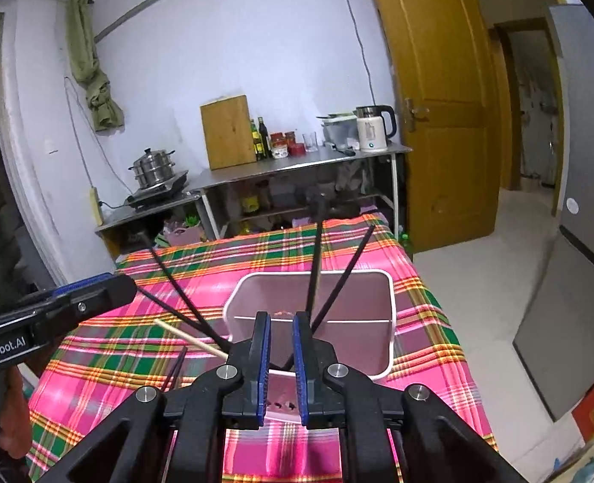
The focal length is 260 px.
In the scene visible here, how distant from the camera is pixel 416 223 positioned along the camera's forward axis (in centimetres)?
153.6

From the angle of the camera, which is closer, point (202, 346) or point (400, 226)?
point (202, 346)

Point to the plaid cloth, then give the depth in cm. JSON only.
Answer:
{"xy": [118, 352], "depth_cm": 36.4}

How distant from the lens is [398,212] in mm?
1528

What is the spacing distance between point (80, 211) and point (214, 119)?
0.99m

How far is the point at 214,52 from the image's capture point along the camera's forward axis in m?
1.29

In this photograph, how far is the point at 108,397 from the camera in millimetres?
275

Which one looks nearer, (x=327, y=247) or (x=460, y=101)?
(x=327, y=247)

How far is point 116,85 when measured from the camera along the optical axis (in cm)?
126.1

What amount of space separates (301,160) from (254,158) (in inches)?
14.70

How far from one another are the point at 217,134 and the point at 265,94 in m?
0.39

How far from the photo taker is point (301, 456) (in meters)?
0.20

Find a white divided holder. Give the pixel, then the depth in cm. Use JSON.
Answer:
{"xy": [371, 309], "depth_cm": 24.7}

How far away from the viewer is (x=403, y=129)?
128.6 centimetres

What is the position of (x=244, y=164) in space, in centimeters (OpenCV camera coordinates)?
(-31.4, -47.2, 154.0)

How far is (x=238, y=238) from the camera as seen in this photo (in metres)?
0.67

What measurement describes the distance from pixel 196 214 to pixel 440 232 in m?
1.53

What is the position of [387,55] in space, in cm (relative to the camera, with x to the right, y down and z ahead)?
(62.6, -124.1, 135.9)

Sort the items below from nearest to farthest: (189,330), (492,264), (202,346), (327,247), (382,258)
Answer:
1. (202,346)
2. (189,330)
3. (382,258)
4. (327,247)
5. (492,264)
